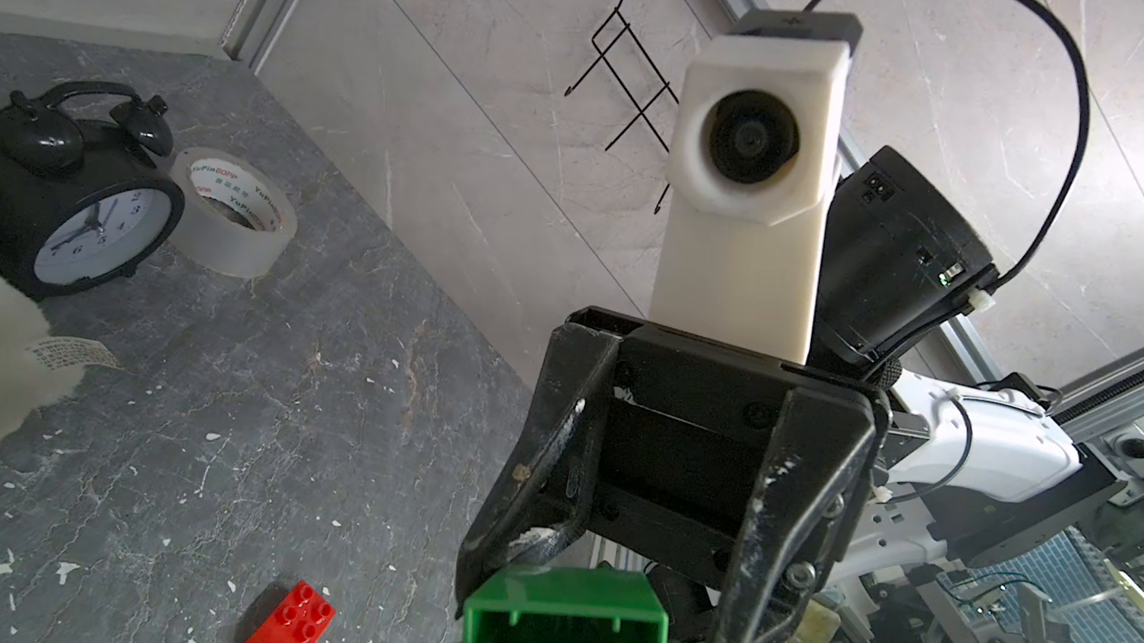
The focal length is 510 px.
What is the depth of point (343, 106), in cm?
70.1
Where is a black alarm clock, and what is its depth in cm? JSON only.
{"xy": [68, 206], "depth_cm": 28.3}
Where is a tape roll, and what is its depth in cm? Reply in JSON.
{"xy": [235, 231], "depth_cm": 42.3}
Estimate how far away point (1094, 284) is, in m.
0.611
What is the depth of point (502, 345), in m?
0.805
